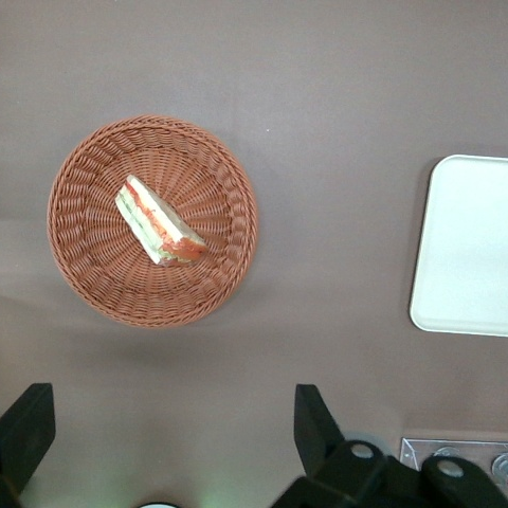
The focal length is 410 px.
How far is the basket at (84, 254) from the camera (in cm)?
56.4
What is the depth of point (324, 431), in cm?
11.6
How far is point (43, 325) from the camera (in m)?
0.651
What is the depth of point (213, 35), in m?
0.574
